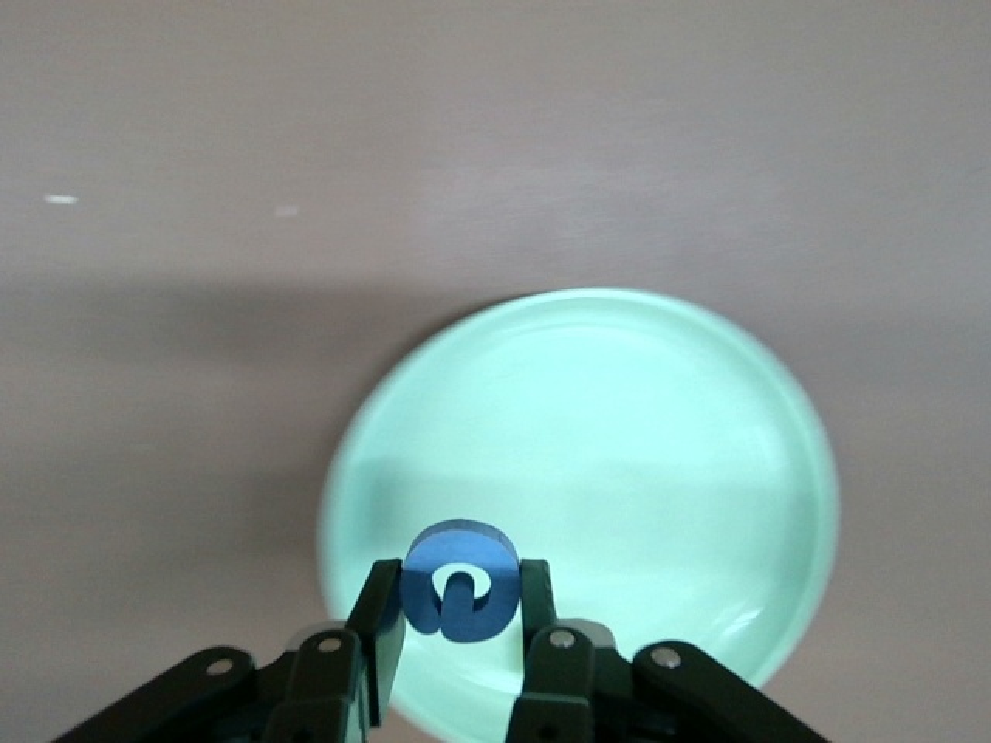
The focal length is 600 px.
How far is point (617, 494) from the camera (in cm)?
25.0
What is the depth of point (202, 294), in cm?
22.8
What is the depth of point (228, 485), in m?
0.241
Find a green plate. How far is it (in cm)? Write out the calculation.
Pixel: (613, 426)
Opposite edges: (348, 430), (836, 511)
Span in the image = sqrt((836 - 348)^2 + (511 - 430)^2) = 495 px
Actual span ≈ 19.1 cm
Distance from the camera = focal length * actual span / span in the image = 600 * 19.1 / 495 = 23.2 cm
